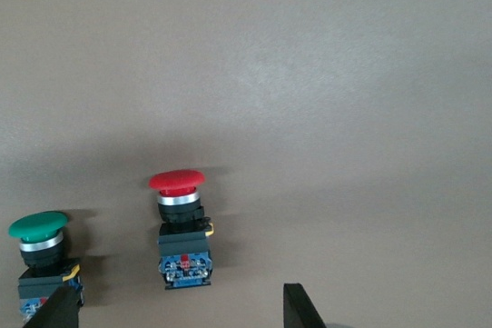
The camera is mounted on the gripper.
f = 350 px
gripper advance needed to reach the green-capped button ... 7.5 cm
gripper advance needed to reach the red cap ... 7.1 cm
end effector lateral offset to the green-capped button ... 9.9 cm to the left
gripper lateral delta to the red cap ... 0.7 cm to the left
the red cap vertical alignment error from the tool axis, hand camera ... 3.8 cm up
